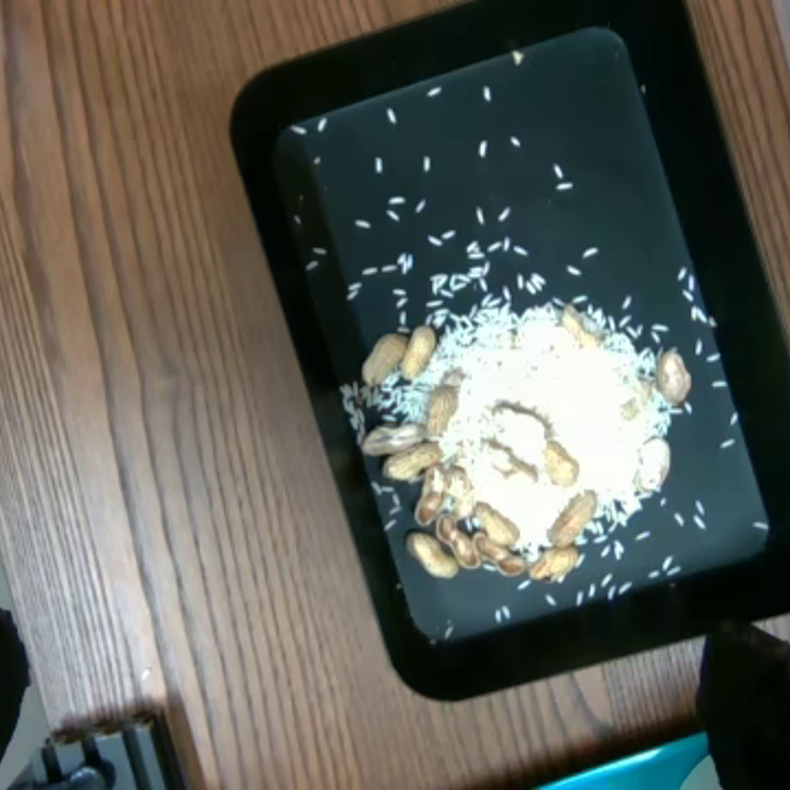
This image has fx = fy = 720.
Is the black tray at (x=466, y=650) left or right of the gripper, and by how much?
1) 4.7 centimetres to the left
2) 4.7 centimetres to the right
2

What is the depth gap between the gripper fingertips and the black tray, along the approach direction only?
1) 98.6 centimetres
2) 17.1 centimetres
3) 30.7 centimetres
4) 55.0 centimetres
2

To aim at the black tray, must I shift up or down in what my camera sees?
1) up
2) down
2

